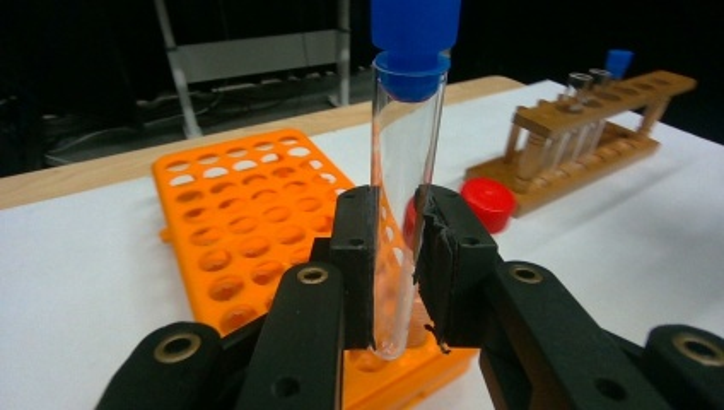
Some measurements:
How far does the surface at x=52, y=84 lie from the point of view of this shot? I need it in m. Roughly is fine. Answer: Around 1.5 m
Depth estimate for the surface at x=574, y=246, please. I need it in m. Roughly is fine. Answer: Around 0.3 m
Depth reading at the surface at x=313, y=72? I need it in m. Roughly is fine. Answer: Around 2.3 m
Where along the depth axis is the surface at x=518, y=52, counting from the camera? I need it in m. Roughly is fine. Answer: Around 1.2 m
